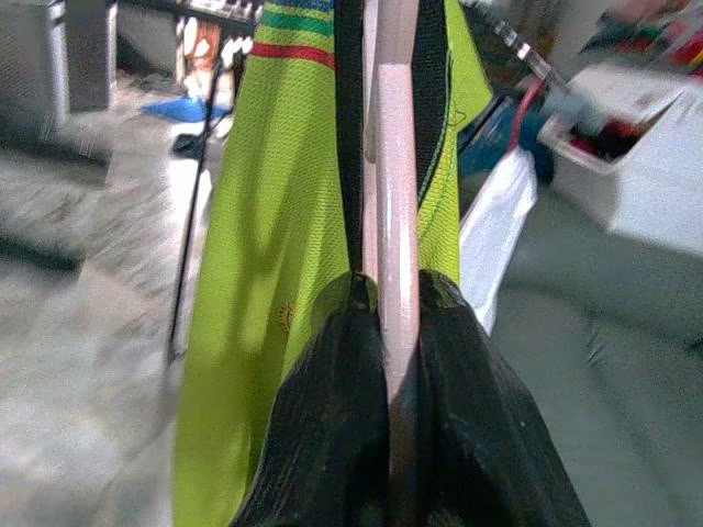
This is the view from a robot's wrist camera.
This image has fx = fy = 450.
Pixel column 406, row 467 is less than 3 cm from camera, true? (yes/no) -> No
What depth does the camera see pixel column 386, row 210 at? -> 7.4 cm
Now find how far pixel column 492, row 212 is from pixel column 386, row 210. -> 42.8 cm
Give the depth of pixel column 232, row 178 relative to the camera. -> 15.1 cm
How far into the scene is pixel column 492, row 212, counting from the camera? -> 47.3 cm
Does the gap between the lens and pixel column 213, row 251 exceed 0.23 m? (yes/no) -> No
